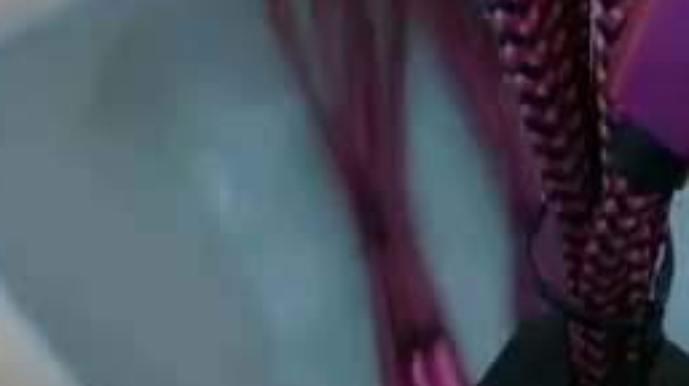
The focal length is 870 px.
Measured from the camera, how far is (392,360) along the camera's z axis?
23.2 cm

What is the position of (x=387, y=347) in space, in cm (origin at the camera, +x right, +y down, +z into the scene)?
(1.2, 4.1, 23.3)

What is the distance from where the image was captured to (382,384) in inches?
9.39

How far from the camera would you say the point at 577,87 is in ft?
0.24

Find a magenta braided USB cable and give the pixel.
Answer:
[561,14]

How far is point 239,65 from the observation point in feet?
0.72

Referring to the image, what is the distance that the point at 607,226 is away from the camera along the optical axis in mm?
75

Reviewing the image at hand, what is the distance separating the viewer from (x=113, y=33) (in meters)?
0.21

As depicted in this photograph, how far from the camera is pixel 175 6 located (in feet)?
0.70

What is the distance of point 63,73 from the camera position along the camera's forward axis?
8.53 inches

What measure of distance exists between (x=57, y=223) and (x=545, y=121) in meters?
0.17

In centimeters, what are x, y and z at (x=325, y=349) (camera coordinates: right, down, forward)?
(-0.4, 4.2, 23.9)

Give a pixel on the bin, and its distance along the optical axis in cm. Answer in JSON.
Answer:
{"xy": [92, 229], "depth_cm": 22.1}

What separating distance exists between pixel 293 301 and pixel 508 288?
0.06 metres

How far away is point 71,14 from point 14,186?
4.2cm

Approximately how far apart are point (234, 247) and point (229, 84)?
41 mm
